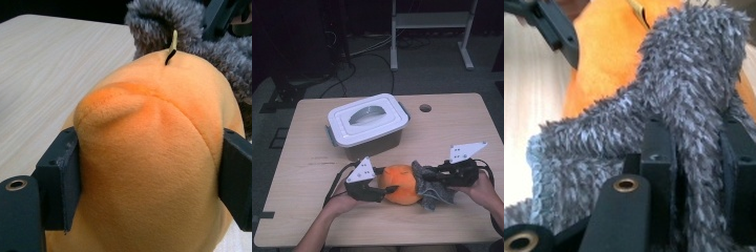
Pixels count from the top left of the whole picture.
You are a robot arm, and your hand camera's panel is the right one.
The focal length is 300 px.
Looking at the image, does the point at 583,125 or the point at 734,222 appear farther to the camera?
the point at 583,125

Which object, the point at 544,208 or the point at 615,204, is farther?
the point at 544,208

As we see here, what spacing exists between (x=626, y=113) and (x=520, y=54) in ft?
0.94

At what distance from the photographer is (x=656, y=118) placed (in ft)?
0.31

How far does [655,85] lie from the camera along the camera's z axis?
97 millimetres

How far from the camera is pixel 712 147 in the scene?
82mm

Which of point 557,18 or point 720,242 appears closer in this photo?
point 720,242

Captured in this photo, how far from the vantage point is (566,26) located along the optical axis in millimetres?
160

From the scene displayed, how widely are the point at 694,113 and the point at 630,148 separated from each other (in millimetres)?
22

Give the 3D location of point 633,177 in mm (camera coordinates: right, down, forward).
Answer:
(1, 12, 70)

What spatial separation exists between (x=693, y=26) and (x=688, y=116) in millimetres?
41

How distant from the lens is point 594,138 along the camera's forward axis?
9.5 cm

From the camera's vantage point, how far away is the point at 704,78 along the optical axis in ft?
0.31

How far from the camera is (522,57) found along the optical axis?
0.34m

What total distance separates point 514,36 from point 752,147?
36.2 centimetres

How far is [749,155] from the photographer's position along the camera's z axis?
71 mm

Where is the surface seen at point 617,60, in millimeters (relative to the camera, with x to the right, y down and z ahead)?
(-6, -30, 136)

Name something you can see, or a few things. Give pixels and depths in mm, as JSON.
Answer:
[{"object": "orange plush", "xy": [610, 38], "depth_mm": 144}]
